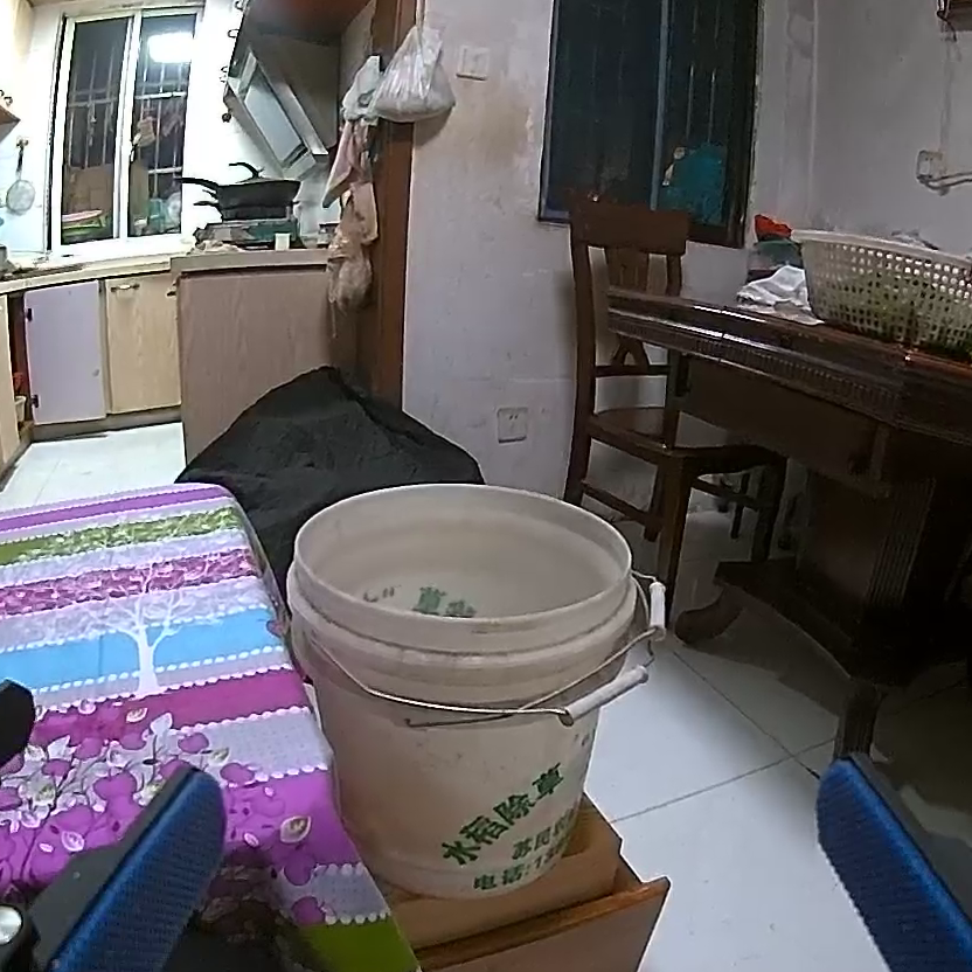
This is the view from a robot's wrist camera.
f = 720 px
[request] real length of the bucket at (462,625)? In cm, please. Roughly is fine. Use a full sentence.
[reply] The longest side of the bucket at (462,625) is approximately 34 cm.
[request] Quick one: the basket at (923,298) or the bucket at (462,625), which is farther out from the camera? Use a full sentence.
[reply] In this photo, of the bucket at (462,625) and the basket at (923,298), the more distant one is the basket.
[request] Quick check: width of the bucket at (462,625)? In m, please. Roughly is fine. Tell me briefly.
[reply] The width of the bucket at (462,625) is 0.20 m.
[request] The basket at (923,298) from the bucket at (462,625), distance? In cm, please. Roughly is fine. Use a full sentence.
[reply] In the real scene, the basket at (923,298) and the bucket at (462,625) are separated by 64 cm, point to point.
